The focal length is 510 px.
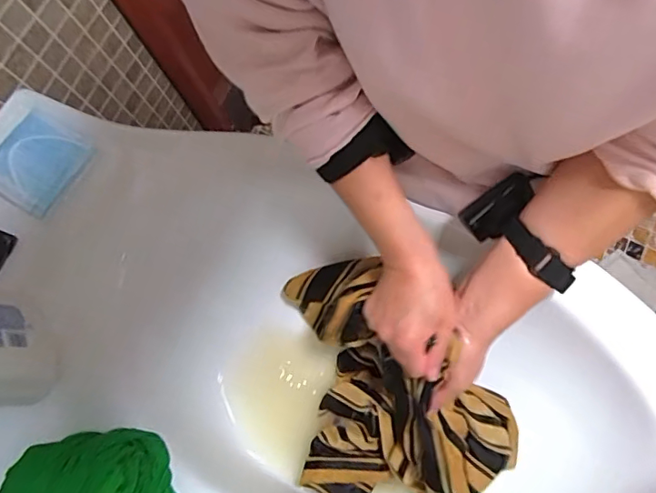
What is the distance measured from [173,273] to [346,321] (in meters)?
0.216

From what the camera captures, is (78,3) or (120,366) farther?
(78,3)

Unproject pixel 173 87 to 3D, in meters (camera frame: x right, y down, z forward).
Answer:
(-0.323, -0.336, 1.110)

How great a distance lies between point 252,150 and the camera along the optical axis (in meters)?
0.582

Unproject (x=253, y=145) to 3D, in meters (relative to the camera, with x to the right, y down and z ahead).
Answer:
(-0.082, -0.113, 0.580)

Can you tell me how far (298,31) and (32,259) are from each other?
1.248ft

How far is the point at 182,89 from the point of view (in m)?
1.147

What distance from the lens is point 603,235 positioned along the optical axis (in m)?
0.382

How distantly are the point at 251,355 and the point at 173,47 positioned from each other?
721 mm

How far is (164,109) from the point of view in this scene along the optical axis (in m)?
1.129

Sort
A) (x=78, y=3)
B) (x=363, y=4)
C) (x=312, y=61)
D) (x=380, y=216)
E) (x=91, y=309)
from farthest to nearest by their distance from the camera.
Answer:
(x=78, y=3) → (x=91, y=309) → (x=380, y=216) → (x=312, y=61) → (x=363, y=4)

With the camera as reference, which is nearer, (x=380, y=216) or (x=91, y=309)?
(x=380, y=216)

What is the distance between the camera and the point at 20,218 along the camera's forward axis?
579 mm

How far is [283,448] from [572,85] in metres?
0.506

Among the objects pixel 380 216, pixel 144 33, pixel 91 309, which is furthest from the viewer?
pixel 144 33

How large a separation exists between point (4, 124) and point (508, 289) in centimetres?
57.2

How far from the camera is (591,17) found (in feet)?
0.775

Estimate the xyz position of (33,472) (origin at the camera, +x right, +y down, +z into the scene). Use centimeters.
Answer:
(-25.0, 19.4, 46.0)

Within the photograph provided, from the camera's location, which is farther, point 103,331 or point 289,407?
point 289,407

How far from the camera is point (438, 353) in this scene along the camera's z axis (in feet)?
1.467

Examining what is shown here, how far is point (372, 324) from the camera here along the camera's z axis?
0.460 meters

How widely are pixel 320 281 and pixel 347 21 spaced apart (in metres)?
0.335

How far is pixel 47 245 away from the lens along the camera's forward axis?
0.562 metres
